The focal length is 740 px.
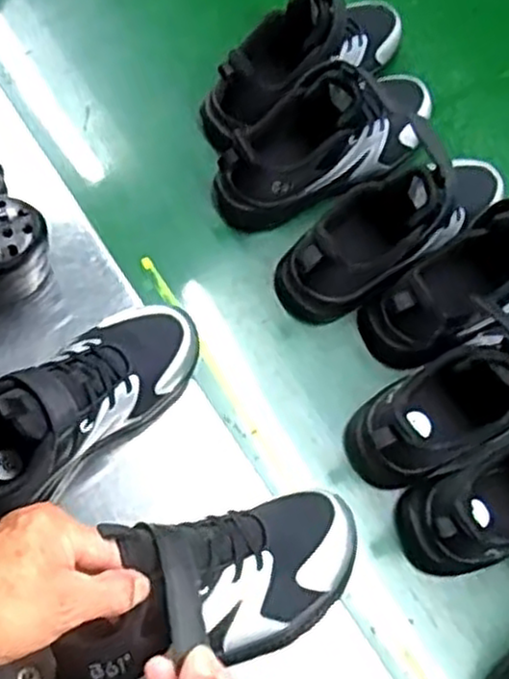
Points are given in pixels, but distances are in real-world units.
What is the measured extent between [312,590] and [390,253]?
10.49 inches

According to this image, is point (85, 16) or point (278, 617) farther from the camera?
point (85, 16)

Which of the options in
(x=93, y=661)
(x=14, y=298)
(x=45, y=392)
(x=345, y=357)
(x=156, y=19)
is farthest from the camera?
(x=156, y=19)

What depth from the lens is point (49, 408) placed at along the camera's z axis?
0.496 m

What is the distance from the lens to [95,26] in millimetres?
762

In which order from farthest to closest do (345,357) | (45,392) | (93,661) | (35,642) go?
(345,357) > (45,392) > (93,661) > (35,642)

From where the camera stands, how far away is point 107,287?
0.632 meters

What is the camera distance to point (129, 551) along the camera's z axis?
451 mm

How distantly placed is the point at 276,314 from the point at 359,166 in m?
0.152

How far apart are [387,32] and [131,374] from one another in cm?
43.2

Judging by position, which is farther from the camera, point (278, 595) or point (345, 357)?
point (345, 357)

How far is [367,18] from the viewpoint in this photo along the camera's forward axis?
0.717m

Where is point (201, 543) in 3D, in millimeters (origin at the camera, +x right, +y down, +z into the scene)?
(-34, 129, 475)

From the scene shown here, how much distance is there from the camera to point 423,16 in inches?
31.09

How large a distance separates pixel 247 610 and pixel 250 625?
1.1 centimetres

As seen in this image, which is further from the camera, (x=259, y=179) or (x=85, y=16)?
(x=85, y=16)

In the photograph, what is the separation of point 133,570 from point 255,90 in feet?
1.382

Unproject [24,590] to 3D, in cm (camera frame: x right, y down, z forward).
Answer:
(-12.0, 13.1, 38.9)

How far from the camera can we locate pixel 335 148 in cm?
62.7

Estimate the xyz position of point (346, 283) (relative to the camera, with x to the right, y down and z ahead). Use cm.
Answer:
(7.7, -4.7, 62.5)

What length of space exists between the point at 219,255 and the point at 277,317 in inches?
3.15

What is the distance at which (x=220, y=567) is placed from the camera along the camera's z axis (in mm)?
468

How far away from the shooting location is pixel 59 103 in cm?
72.4
